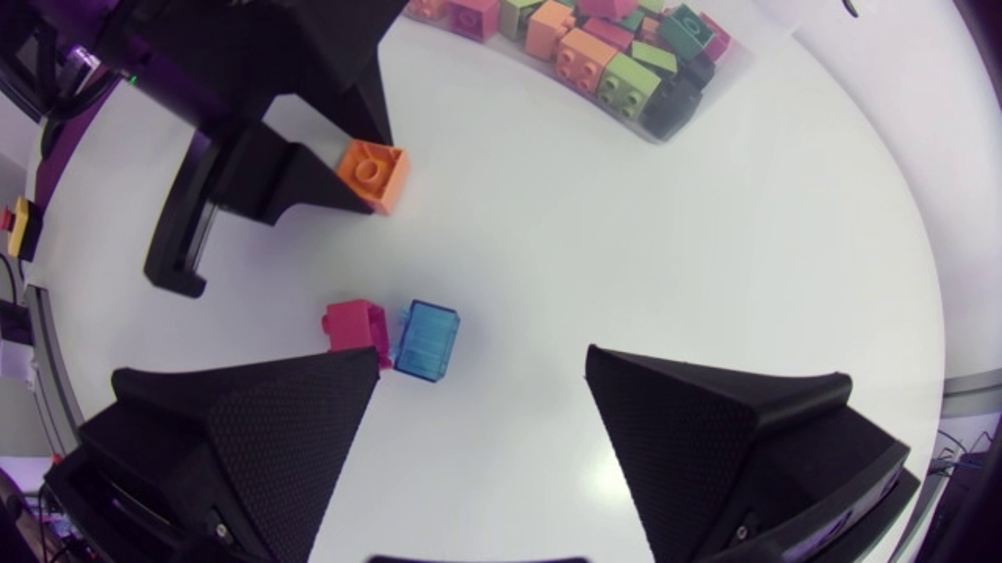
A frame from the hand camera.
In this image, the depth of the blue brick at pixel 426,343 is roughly 14 cm.
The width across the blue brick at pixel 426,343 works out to 2 cm.
